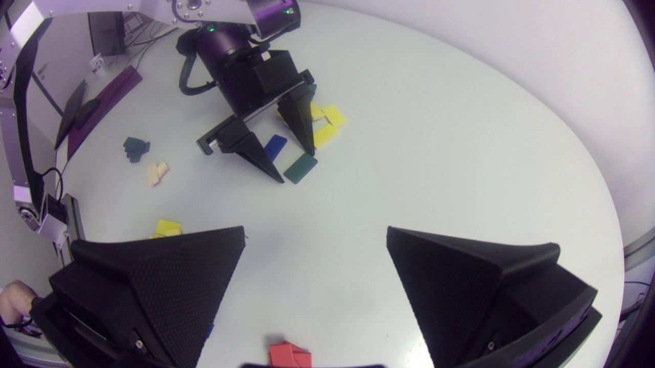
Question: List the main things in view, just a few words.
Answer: robot arm, black grippers, coloured blocks, white table, a person's hand

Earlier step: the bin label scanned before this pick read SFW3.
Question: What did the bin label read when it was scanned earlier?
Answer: The bin label read SFW3.

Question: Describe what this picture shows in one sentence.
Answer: A wrist view past two black gripper fingers shows a white table with small coloured blocks and another robot arm's gripper reaching down to some of them.

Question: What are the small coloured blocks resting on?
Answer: They're resting on the white table.

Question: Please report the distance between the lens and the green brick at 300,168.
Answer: Approx. 0.297 meters

